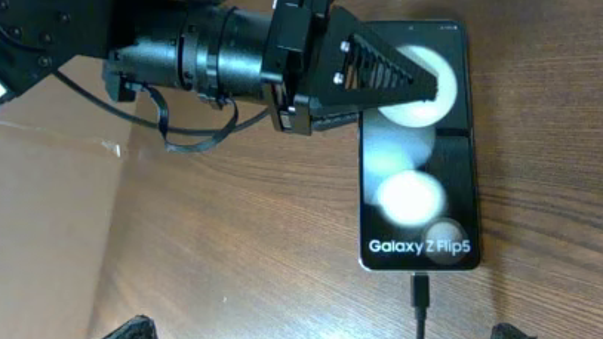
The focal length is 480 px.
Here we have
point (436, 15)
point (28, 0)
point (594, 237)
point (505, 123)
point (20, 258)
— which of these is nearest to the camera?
point (594, 237)

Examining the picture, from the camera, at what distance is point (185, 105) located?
28.22 inches

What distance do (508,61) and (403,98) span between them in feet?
0.226

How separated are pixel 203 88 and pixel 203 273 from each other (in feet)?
1.064

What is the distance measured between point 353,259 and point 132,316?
1.607 feet

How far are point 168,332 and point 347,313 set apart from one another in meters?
0.344

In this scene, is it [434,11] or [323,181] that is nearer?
[434,11]

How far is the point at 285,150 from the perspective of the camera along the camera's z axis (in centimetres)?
47.5

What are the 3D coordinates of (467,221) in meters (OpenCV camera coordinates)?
(0.100, 0.031, 0.283)

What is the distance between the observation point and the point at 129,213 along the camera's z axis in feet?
2.740

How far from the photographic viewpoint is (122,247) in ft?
2.725

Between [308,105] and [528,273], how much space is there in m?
0.155

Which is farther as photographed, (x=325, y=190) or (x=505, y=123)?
(x=325, y=190)

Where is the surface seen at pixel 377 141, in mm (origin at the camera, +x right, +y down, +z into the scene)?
(48, -18, 302)

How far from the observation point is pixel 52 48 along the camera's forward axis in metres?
0.263

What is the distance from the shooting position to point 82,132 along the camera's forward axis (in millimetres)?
882

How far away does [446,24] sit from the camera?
31.7 cm

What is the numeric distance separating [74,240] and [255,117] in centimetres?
55.3

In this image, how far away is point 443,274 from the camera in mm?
300

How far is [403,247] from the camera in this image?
283mm

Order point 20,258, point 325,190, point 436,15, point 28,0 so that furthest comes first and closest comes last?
point 20,258
point 325,190
point 436,15
point 28,0

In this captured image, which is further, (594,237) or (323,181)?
(323,181)

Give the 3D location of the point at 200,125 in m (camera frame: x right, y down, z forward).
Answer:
(-0.135, -0.060, 0.658)
